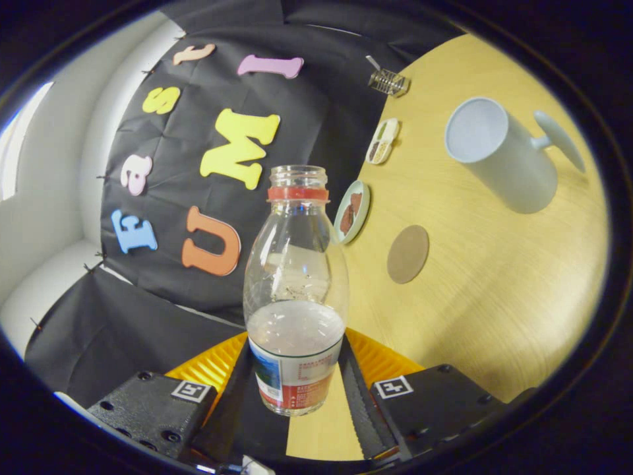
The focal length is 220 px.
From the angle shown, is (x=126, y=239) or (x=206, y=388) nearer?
(x=206, y=388)

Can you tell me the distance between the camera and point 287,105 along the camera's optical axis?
0.69 m

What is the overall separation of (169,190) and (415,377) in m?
1.09

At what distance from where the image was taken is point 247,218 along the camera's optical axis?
828mm

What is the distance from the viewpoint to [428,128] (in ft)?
1.22

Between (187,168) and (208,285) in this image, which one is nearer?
(187,168)

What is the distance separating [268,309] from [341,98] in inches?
34.72

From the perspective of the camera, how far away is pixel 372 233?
1.581ft

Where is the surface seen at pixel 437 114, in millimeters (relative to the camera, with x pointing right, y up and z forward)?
(274, 308, 340)

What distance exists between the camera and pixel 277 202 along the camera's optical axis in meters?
0.10

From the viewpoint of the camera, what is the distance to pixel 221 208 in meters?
0.82

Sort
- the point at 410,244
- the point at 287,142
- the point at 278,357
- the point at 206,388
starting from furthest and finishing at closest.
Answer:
1. the point at 287,142
2. the point at 410,244
3. the point at 278,357
4. the point at 206,388

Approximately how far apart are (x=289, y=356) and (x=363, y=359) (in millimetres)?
40

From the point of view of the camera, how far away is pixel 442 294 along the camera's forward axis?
0.23 metres

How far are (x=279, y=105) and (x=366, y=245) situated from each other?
68.9 cm

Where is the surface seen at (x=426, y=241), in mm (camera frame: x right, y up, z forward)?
(168, -6, 301)

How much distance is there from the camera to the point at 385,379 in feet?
0.25

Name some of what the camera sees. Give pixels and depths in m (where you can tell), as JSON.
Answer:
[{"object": "coaster", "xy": [408, 254], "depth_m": 0.332}, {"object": "table", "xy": [490, 297]}, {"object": "bottle", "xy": [295, 290], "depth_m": 0.094}]
